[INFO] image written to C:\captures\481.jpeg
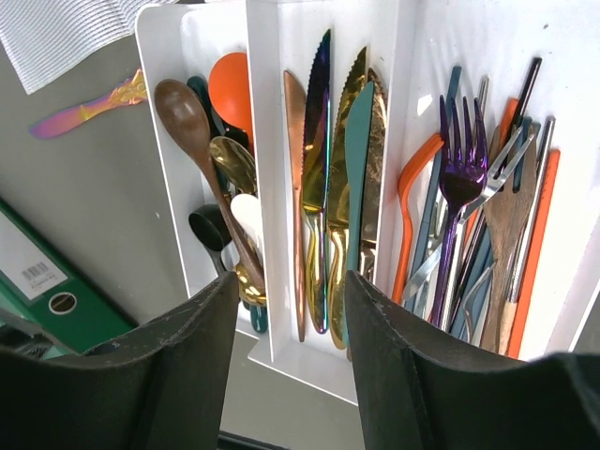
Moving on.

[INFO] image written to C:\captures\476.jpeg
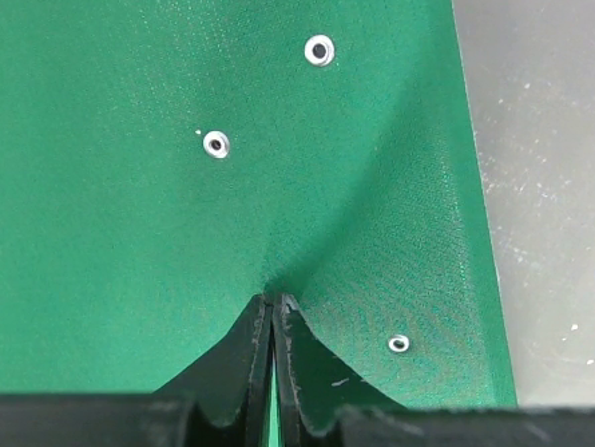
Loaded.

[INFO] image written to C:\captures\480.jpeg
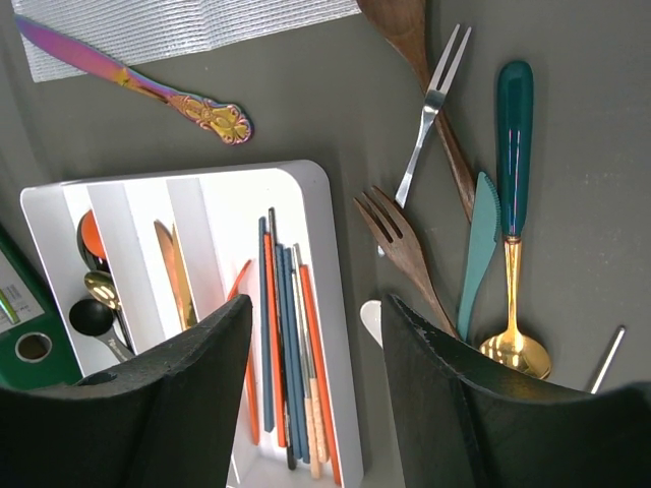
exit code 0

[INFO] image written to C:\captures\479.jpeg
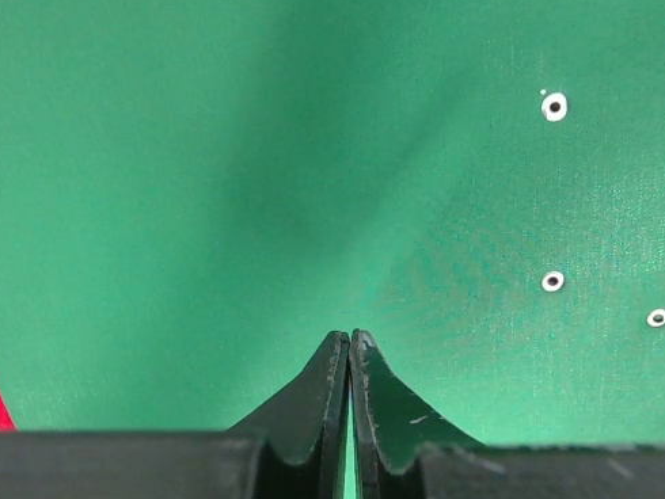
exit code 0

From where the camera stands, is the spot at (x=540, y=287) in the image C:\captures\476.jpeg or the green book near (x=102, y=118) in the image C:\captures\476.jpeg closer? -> The green book near (x=102, y=118) in the image C:\captures\476.jpeg.
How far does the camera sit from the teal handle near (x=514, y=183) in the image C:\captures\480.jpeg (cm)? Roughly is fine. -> About 20cm.
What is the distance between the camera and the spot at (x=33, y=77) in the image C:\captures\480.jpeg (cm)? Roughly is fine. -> About 33cm.
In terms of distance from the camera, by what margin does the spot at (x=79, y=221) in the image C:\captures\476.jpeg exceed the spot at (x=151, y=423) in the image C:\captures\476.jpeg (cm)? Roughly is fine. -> About 12cm.
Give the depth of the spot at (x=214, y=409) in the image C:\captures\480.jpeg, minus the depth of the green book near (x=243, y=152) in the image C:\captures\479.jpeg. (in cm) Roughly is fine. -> -7cm.
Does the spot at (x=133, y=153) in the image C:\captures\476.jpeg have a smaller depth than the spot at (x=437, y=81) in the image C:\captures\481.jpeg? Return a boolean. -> True
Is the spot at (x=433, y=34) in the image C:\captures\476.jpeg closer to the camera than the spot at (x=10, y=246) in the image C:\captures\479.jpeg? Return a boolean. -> True
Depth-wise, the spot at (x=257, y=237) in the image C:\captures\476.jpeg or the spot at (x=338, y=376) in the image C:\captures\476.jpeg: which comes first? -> The spot at (x=338, y=376) in the image C:\captures\476.jpeg.
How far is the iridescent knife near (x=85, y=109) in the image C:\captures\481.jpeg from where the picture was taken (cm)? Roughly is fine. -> About 33cm.
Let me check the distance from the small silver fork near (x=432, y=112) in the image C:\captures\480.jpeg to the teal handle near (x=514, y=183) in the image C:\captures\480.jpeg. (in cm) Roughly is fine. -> About 5cm.
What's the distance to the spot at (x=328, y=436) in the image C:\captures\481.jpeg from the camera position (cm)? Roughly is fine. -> About 37cm.
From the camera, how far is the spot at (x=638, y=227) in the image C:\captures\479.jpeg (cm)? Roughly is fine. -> About 15cm.
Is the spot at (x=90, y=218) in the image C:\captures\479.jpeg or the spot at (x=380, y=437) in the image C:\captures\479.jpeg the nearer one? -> The spot at (x=380, y=437) in the image C:\captures\479.jpeg.
